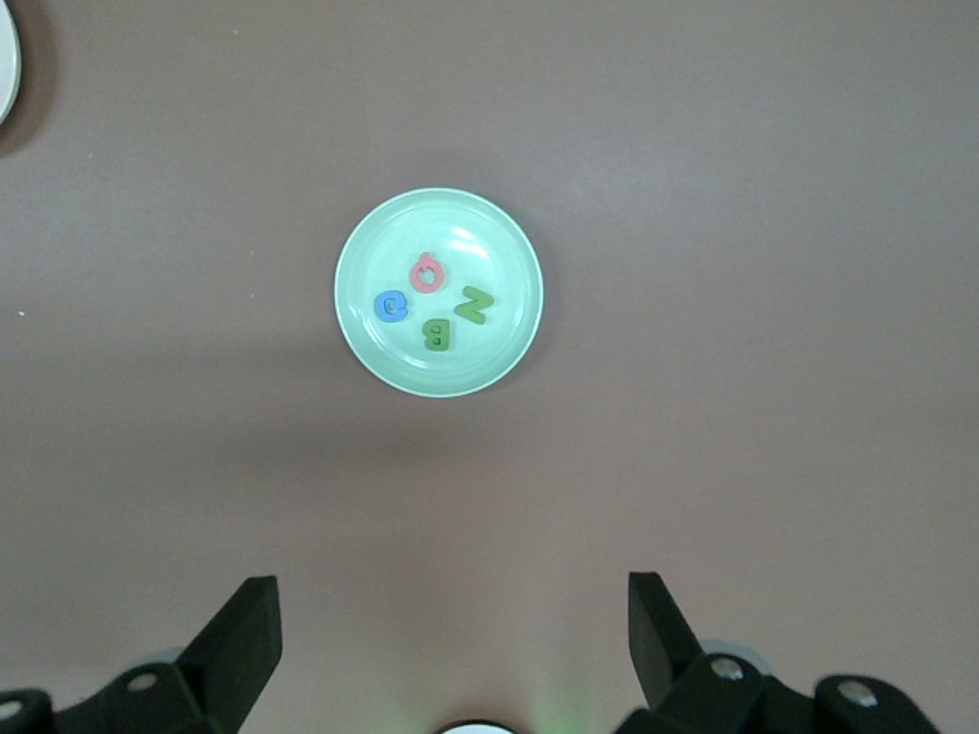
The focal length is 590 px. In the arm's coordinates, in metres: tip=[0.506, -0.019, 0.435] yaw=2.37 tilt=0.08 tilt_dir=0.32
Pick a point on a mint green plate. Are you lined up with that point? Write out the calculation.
Mint green plate: pixel (439, 283)
Where the gripper would land: (492, 349)
Error right in the image ~ -0.051 m
Error up in the image ~ 0.066 m
Image right, in the arm's axes = (cos(yaw), sin(yaw)) = (cos(2.37), sin(2.37)) = (-0.717, 0.697)
Image up, in the arm's axes = (-sin(yaw), cos(yaw)) = (-0.697, -0.717)
Move = error right * image right + error up * image up = -0.051 * (-0.717, 0.697) + 0.066 * (-0.697, -0.717) = (-0.009, -0.083) m
New position = tip + move = (0.506, -0.019) + (-0.009, -0.083) = (0.497, -0.102) m
Distance to move = sqrt((-0.009)**2 + (-0.083)**2) = 0.083 m
Lined up (within 0.02 m)? 0.083 >= 0.02, so no
